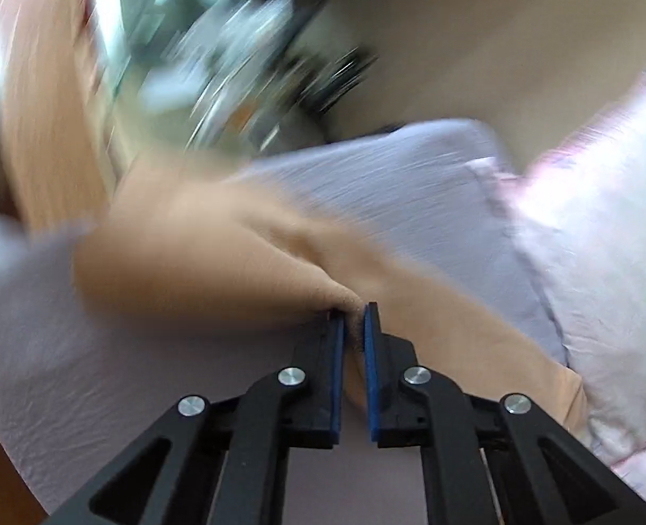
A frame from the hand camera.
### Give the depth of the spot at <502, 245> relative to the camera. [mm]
301 mm

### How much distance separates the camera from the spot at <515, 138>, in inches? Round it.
17 in

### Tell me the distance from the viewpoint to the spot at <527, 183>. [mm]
334 mm

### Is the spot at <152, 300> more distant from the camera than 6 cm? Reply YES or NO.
YES

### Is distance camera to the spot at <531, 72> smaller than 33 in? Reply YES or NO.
YES

